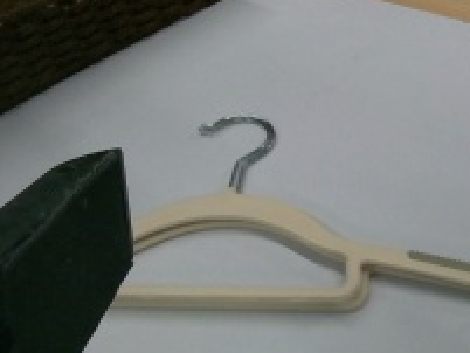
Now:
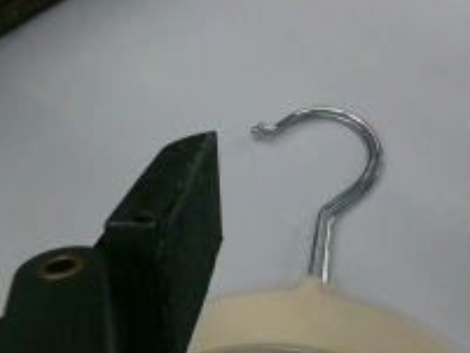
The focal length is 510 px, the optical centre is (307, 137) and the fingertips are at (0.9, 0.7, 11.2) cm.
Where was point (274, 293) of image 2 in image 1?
[210, 196]
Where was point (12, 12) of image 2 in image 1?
[45, 78]
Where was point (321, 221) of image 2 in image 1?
[238, 165]
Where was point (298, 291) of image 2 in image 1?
[223, 194]
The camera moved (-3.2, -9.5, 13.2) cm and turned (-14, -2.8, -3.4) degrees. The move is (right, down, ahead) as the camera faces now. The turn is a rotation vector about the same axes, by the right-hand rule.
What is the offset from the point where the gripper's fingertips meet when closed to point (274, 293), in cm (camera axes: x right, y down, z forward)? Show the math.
In image 1: (210, 196)
Lens distortion: small
Corrected for the turn = (210, 196) rotated by (14, 2.8, 3.4) degrees = (236, 66)
Parallax in y = 66 - 293 = -227 px
Pixels from centre = 66 - 137 = -71 px
Depth = (focal length · move down - pixels from centre · move ahead) / parallax = (510 · (-9.5) - (-71) · 13.2) / (-227) = (-4845 - (-937.2)) / (-227) = -3907.8 / (-227) = 17.2 cm
Right of the camera = (x - centre x) · depth / focal length = (274 - 307) · 17.2 / 510 = -1.1 cm
Down from the camera = (y - centre y) · depth / focal length = (293 - 137) · 17.2 / 510 = 5.3 cm
From the fingertips = (right, down, depth) - fingertips = (-1.1, 5.3, 17.2) - (0.9, 0.7, 11.2) = (-2.0, 4.6, 6.0) cm
Between the fingers? no
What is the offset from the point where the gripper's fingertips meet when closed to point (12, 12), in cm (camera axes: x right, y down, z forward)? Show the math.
In image 1: (45, 78)
Lens distortion: small
Corrected for the turn = (45, 78) rotated by (14, 2.8, 3.4) degrees = (68, -67)
Parallax in y = -67 - 12 = -79 px
Pixels from centre = -67 - 137 = -204 px
Depth = (focal length · move down - pixels from centre · move ahead) / parallax = (510 · (-9.5) - (-204) · 13.2) / (-79) = (-4845 - (-2692.8)) / (-79) = -2152.2 / (-79) = 27.2 cm
Right of the camera ≈ -15.9 cm
Down from the camera ≈ -6.7 cm
From the fingertips = (right, down, depth) - fingertips = (-15.9, -6.7, 27.2) - (0.9, 0.7, 11.2) = (-16.8, -7.4, 16.0) cm
Between the fingers? no
